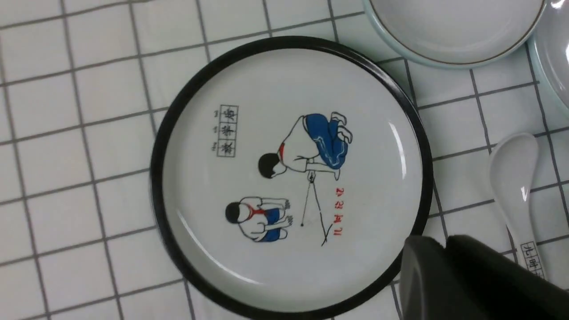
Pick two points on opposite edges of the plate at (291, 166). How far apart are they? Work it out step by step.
True size ≈ 18.5 cm
Opposite edges: (151, 181), (432, 174)
Apparent size = √((432 - 151)² + (181 - 174)²) = 281 px
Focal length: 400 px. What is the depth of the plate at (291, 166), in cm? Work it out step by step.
Distance from the camera = focal length · true size / apparent size = 400 · 18.5 / 281 = 26.3 cm
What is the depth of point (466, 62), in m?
0.29
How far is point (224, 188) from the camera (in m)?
0.28
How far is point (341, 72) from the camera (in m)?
0.27
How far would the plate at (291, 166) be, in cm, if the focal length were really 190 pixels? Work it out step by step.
Distance from the camera = focal length · true size / apparent size = 190 · 18.5 / 281 = 12.5 cm
